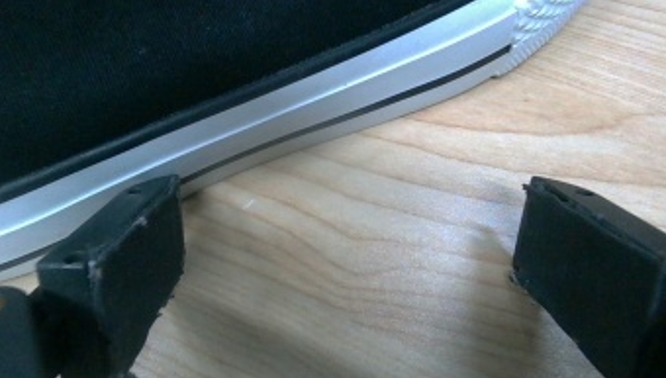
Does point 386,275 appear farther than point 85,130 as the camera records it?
Yes

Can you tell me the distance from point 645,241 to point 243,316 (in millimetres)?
75

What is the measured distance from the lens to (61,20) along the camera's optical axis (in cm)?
6.3

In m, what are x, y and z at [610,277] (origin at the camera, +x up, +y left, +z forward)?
(-0.014, -0.043, 0.068)

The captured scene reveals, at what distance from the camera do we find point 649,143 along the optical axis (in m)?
0.12

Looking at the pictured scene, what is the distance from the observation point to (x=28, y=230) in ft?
0.26

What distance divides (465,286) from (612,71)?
86 millimetres

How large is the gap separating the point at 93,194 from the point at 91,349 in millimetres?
29

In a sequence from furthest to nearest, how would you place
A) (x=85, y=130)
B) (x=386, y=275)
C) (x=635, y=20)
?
1. (x=635, y=20)
2. (x=386, y=275)
3. (x=85, y=130)

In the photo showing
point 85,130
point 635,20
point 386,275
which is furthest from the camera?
point 635,20

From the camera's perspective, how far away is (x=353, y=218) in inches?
4.22

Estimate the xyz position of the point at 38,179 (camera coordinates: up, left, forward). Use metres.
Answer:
(0.002, 0.055, 0.075)

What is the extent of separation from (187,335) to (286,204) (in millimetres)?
38

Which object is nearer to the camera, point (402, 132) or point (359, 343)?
point (359, 343)

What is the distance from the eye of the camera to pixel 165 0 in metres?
0.07

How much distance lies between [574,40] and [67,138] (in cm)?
14.5

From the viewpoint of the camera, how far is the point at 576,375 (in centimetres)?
9.3

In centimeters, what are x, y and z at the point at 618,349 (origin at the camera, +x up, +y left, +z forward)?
(-2.4, -4.3, 6.7)

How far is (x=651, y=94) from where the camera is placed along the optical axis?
0.425 ft

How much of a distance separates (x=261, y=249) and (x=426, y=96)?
6.0 cm

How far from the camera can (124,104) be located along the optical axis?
75mm

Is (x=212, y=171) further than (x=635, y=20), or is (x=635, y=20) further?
(x=635, y=20)

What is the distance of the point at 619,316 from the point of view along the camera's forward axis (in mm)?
67
